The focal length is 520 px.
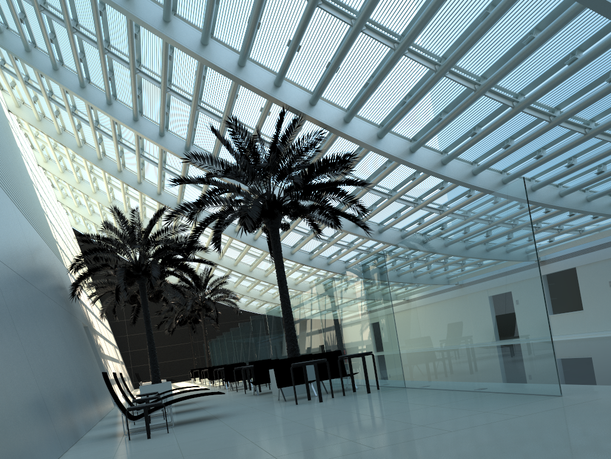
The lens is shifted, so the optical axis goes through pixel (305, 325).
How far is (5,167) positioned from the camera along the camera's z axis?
13.9 meters

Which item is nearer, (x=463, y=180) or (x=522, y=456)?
(x=522, y=456)

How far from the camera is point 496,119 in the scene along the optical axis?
11.6 metres

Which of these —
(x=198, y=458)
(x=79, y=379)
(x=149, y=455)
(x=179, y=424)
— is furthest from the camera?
(x=79, y=379)

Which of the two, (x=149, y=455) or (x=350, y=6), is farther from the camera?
(x=350, y=6)

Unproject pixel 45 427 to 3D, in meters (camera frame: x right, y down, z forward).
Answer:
(-3.66, 1.41, 7.33)

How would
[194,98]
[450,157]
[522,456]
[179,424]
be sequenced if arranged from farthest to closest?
[194,98]
[450,157]
[179,424]
[522,456]

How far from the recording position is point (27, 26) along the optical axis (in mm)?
16199

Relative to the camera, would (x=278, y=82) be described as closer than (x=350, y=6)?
No

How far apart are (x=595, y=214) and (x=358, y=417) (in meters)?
12.4

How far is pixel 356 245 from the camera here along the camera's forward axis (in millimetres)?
22086

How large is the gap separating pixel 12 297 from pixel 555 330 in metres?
20.5

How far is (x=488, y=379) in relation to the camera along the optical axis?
740 cm

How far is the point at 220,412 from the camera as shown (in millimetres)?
10716

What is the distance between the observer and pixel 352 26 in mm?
10153

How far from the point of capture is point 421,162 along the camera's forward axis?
44.9 ft

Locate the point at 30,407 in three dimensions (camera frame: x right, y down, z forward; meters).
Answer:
(-3.64, 1.08, 6.88)

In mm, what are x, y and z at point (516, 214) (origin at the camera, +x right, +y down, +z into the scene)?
(2607, -1377, 6430)

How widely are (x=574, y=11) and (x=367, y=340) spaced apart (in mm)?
6787

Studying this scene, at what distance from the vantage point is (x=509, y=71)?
32.7 ft

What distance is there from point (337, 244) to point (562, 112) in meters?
12.2

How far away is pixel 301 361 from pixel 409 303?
323 centimetres

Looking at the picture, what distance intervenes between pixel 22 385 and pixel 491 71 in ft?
33.9
